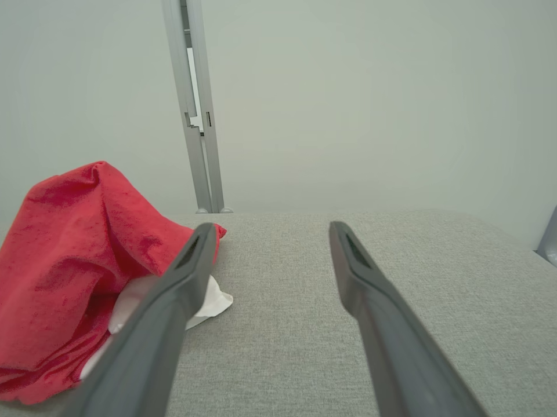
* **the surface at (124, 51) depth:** 62.3 cm
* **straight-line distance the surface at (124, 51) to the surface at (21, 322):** 64.9 cm
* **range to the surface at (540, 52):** 64.8 cm
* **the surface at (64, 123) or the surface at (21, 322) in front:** The surface at (21, 322)
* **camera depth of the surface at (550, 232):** 84.9 cm
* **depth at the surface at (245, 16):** 60.3 cm
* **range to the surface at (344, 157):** 74.3 cm
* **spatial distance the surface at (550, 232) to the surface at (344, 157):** 66.1 cm
